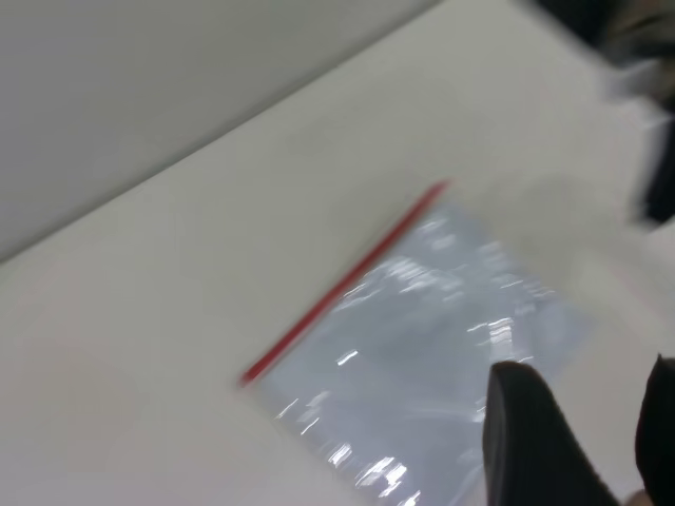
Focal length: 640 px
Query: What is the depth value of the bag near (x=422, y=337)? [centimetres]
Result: 69.2 centimetres
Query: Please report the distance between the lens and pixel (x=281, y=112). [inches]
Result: 31.2 inches
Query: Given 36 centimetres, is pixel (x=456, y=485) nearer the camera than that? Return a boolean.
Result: false
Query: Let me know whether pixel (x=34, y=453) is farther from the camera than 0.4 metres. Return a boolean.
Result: true
